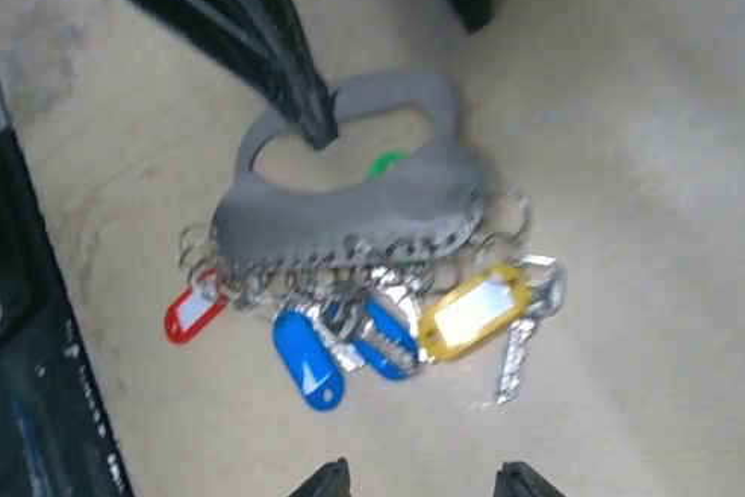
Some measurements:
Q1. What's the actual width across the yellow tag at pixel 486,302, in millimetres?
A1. about 23 millimetres

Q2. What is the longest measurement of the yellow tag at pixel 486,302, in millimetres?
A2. about 48 millimetres

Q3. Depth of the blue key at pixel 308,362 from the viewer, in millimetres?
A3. about 283 millimetres

